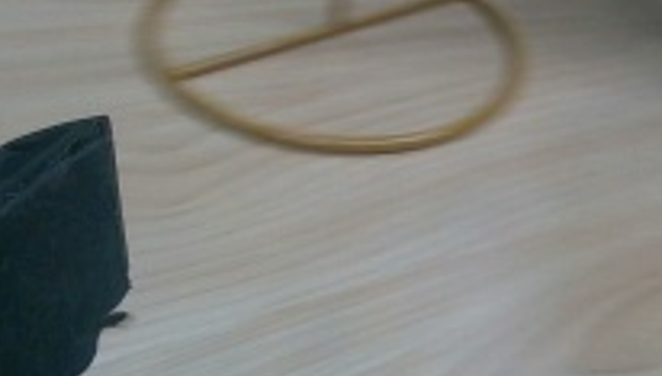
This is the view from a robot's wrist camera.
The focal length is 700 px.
How far off is the surface at (x=583, y=265) from whoever took this picture (inches)?

8.3 inches or so.

How far off is the surface at (x=133, y=162) from whoever took this picture (inches)?

9.1 inches or so.

How far off is the surface at (x=615, y=62) from whoever took this picture (inches)?

11.8 inches or so.

How far off is the surface at (x=634, y=46) from whoever took this picture (inches)?

12.3 inches or so.

How far off is the surface at (x=557, y=326) from whoever took this picture (inches)?

7.6 inches or so.

How far off is the surface at (x=220, y=258) from whoever took this picture (inches)?

8.1 inches or so.

